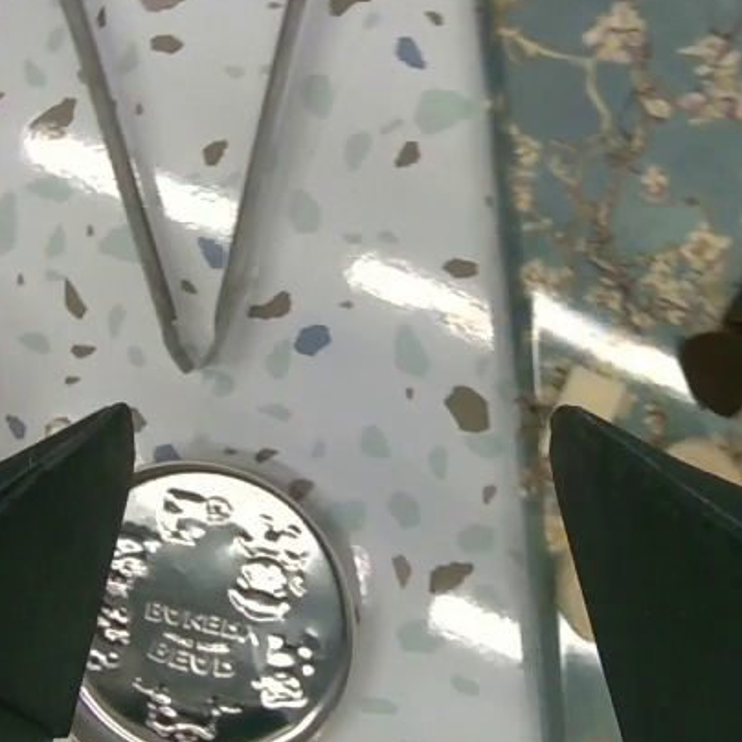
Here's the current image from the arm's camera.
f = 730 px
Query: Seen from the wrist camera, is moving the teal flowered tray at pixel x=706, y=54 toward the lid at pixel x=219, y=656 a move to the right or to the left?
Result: Left.
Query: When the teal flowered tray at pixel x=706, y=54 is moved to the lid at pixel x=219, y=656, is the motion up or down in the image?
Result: Down.
